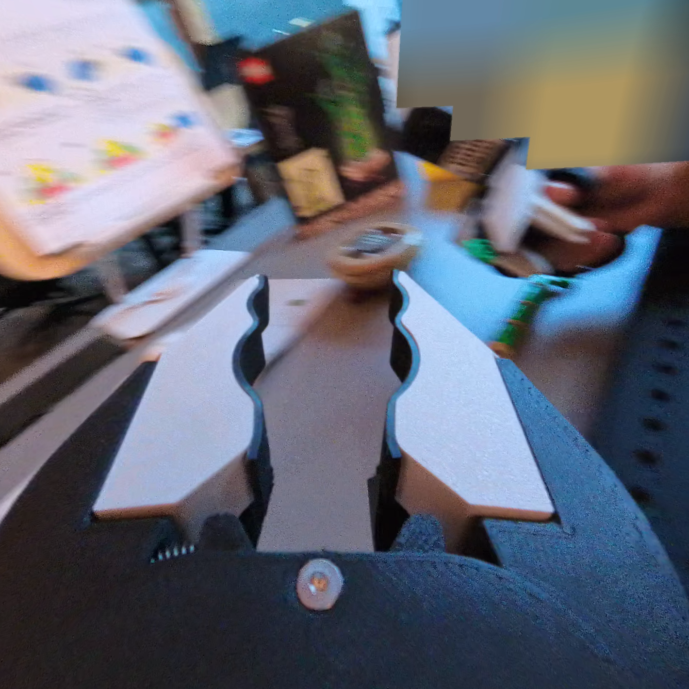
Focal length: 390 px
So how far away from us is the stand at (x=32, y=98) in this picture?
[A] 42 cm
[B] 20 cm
A

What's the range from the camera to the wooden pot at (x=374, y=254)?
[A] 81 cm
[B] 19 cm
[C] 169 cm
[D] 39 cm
D

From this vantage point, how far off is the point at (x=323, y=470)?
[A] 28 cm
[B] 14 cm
A

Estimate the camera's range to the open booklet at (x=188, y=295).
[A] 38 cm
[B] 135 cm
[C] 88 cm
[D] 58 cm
D

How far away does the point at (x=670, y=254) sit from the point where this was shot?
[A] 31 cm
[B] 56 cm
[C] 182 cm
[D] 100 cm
A

